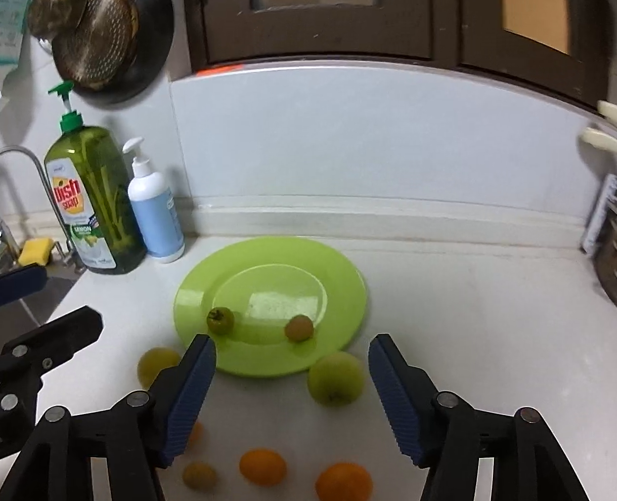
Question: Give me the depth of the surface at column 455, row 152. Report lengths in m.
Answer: About 0.376 m.

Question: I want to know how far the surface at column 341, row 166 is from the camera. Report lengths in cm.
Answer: About 41.0 cm.

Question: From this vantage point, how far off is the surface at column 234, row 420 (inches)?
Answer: About 9.2 in.

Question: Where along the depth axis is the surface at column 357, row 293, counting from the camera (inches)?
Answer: About 13.3 in.

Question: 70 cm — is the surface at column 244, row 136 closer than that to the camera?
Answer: Yep.

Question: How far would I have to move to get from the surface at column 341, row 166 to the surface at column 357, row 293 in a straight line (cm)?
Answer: About 18.0 cm.

